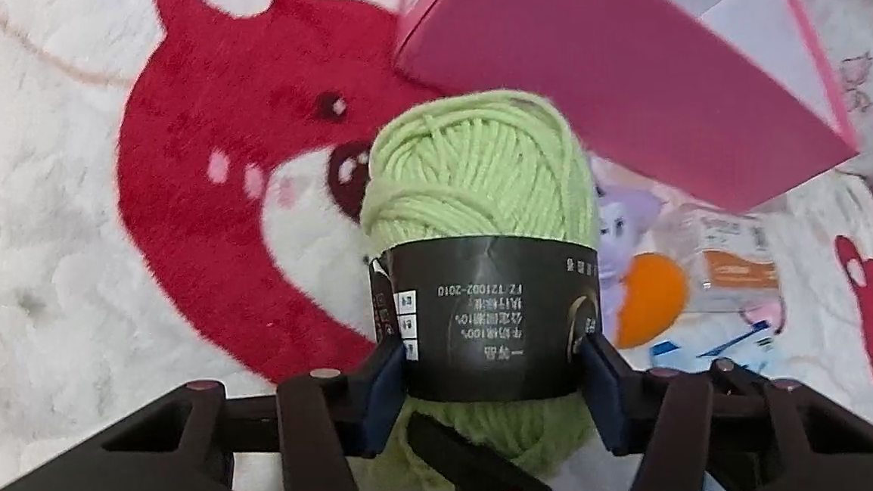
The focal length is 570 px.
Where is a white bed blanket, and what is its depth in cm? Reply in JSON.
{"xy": [31, 206], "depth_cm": 15.5}
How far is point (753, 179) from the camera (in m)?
0.38
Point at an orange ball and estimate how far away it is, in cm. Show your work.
Location: (651, 300)
Edges: (644, 344), (662, 255)
Apparent span = sqrt((662 - 644)**2 + (344 - 255)**2) = 91 px
Real span ~ 5.0 cm
Depth = focal length * real span / apparent span = 570 * 5.0 / 91 = 31.3 cm
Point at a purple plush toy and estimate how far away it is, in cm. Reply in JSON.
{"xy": [625, 228], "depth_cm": 28.9}
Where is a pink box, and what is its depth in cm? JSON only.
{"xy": [606, 54], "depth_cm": 26.8}
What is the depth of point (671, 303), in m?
0.29
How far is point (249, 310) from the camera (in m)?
0.19
